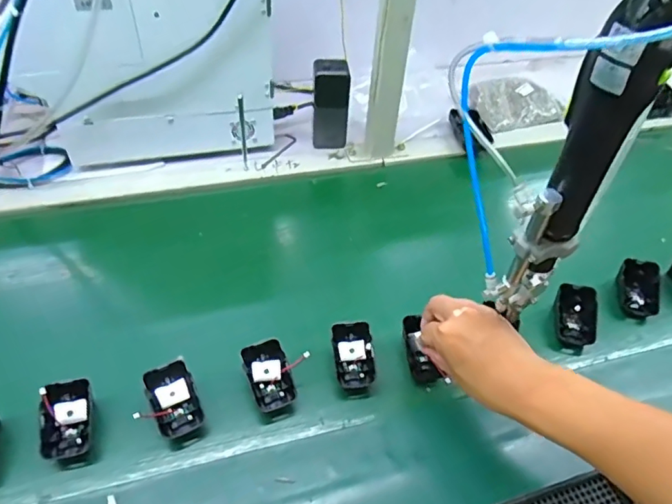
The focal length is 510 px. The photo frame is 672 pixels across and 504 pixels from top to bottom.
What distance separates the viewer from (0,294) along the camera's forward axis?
0.692 meters

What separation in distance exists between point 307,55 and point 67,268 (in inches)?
22.25

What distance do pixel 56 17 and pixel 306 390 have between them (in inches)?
20.16

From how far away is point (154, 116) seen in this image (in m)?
0.715

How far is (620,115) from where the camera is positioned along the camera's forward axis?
327mm

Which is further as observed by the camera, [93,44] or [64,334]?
[64,334]

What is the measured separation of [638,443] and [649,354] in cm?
24.5

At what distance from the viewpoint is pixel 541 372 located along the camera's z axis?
0.425m

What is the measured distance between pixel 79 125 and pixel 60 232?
0.160 meters

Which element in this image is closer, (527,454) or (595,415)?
(595,415)

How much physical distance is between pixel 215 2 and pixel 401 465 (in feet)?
1.873

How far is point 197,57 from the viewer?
67.3 cm

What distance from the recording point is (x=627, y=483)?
1.284ft

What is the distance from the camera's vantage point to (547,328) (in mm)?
599

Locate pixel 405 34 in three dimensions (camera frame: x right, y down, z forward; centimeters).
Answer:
(9.2, -28.8, 67.1)

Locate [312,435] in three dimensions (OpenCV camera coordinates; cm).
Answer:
(-2.3, 18.2, 50.5)

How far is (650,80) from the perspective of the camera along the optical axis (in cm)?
30.3

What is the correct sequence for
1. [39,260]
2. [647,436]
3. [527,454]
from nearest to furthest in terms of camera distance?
[647,436]
[527,454]
[39,260]

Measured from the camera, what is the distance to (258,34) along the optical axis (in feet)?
2.219

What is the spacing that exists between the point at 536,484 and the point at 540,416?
11.9cm

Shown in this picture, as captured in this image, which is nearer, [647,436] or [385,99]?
[647,436]

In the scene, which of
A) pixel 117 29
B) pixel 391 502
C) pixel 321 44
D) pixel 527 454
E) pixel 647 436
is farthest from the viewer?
pixel 321 44

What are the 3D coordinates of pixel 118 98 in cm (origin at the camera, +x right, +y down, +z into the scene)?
(-29.1, -20.5, 67.8)
